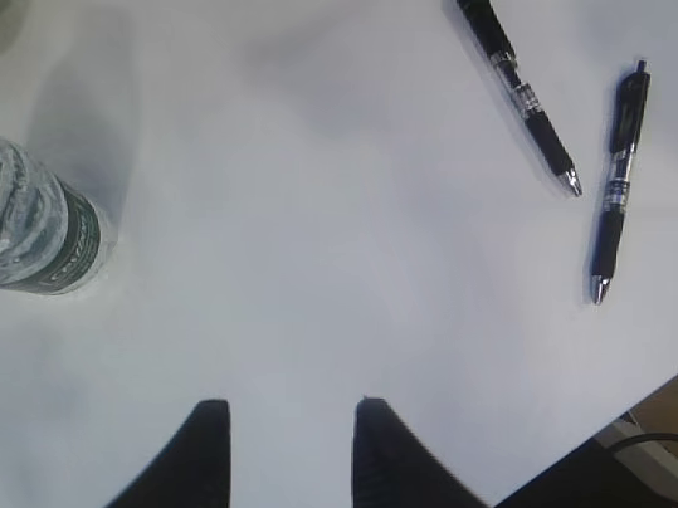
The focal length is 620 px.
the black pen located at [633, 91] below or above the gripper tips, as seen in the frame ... Above
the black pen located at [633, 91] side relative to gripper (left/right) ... Right
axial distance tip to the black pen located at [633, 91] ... 283 millimeters
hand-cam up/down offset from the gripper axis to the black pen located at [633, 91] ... 44 millimeters up
